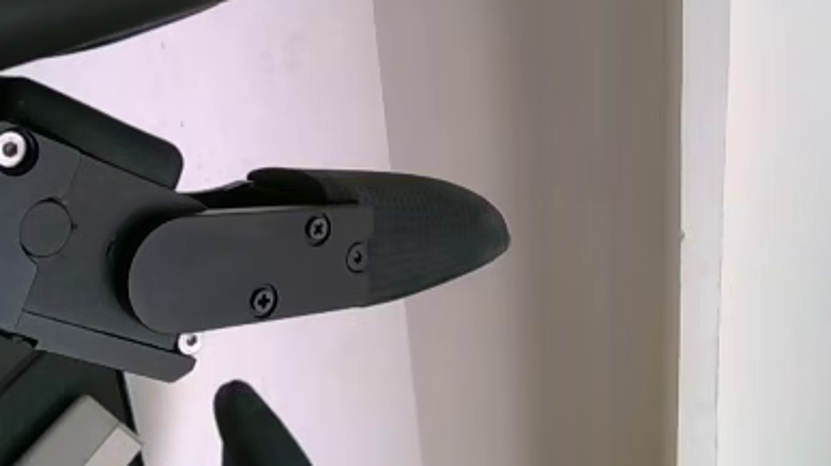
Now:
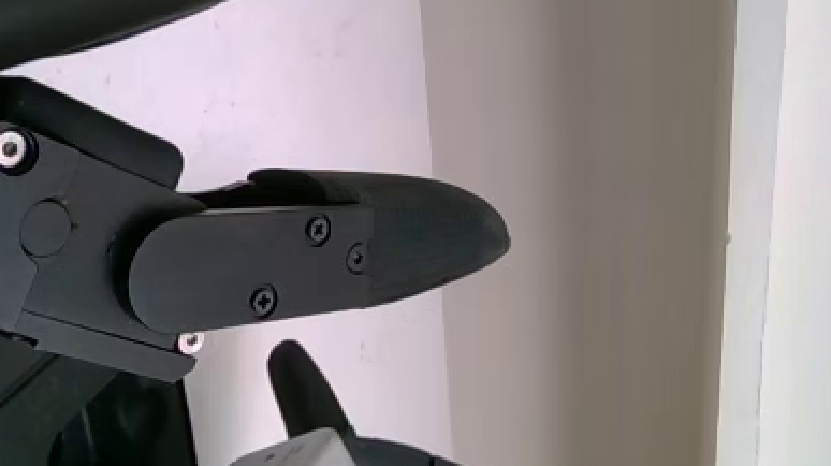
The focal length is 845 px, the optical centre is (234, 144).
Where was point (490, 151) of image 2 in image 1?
[448, 157]
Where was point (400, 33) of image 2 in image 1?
[355, 42]
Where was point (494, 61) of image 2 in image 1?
[450, 67]
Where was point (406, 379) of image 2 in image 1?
[372, 386]
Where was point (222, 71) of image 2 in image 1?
[170, 92]
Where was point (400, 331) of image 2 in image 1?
[364, 340]
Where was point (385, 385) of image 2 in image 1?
[350, 394]
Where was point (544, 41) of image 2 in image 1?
[497, 47]
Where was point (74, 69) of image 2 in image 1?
hidden
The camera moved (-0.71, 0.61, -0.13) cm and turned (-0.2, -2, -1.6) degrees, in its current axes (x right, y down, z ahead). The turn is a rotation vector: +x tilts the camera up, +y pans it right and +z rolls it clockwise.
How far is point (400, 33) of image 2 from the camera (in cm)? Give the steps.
Match in image 1: (355, 42)
Lens distortion: small
Corrected for the turn = (355, 42) rotated by (0.2, 2, 1.6) degrees = (388, 42)
Disparity in x = 388 - 400 = -12 px
Pixels from centre = 388 - 234 = 154 px
Depth = (focal length · move right - pixels from centre · move ahead) / disparity = (845 · (-0.71) - 154 · (-0.13)) / (-12) = (-599.95 - (-20.02)) / (-12) = -579.93 / (-12) = 48.3 cm
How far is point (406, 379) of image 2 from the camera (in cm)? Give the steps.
Match in image 1: (372, 386)
Lens distortion: small
Corrected for the turn = (372, 386) rotated by (0.2, 2, 1.6) degrees = (395, 388)
Disparity in x = 395 - 406 = -11 px
Pixels from centre = 395 - 234 = 161 px
Depth = (focal length · move right - pixels from centre · move ahead) / disparity = (845 · (-0.71) - 161 · (-0.13)) / (-11) = (-599.95 - (-20.93)) / (-11) = -579.02 / (-11) = 52.6 cm
